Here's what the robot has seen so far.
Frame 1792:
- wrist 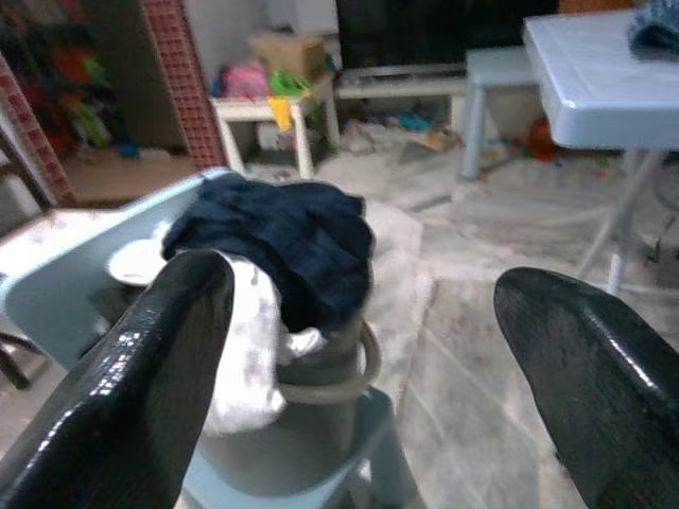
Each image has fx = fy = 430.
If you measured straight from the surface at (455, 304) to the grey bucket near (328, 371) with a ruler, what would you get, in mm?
~965 mm
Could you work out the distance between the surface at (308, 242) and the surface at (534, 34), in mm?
~756 mm
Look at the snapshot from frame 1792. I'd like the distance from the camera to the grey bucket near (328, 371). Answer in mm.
~478 mm
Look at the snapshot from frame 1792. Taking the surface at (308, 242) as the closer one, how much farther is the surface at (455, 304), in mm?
~889 mm
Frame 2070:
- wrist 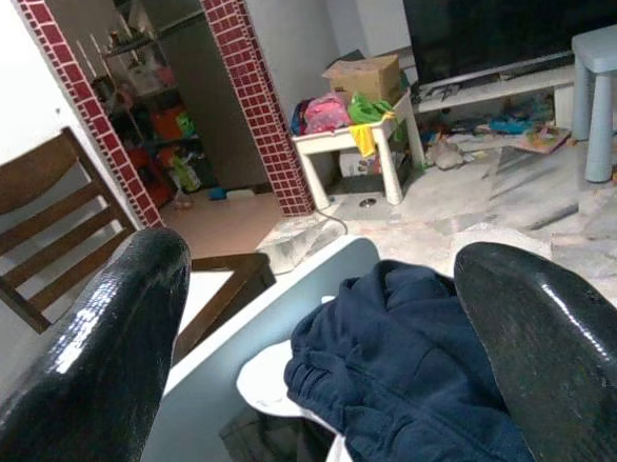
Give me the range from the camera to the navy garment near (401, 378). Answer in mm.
~281 mm
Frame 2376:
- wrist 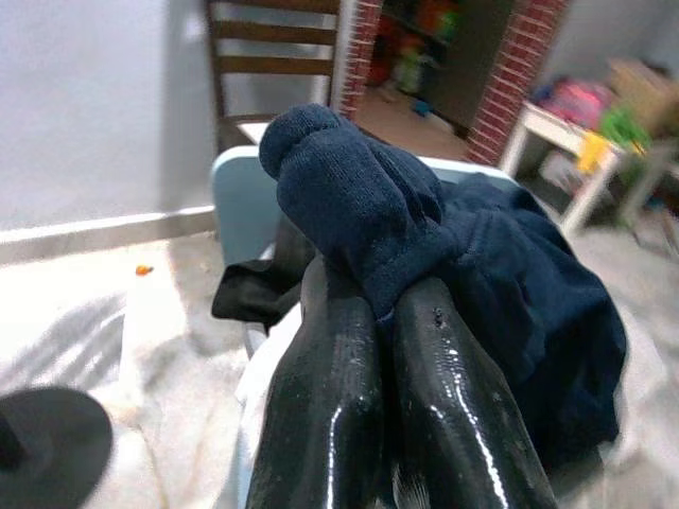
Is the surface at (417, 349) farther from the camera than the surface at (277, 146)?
No
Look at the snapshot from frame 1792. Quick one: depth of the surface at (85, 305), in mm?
~586 mm
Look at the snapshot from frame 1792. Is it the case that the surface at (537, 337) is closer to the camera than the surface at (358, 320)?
Yes
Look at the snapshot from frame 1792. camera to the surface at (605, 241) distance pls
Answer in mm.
~954 mm
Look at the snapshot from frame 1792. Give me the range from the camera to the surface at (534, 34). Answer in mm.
~894 mm
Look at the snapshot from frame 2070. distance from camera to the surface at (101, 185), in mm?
~1189 mm
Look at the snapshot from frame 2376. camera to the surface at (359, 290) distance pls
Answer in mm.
~76 mm
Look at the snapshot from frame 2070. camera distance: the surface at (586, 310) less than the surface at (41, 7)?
Yes
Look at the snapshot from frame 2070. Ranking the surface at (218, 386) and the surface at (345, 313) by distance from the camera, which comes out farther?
The surface at (218, 386)
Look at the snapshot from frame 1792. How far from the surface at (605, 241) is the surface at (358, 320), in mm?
~741 mm
